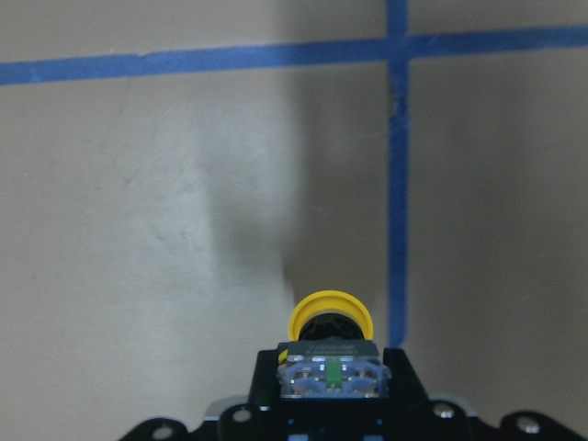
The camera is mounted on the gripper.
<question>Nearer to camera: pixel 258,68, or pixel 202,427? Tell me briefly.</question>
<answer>That would be pixel 202,427.</answer>
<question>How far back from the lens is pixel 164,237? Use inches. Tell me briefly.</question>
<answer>About 8.5 inches.</answer>
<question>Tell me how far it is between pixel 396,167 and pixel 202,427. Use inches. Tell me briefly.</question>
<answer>5.8 inches or so.</answer>
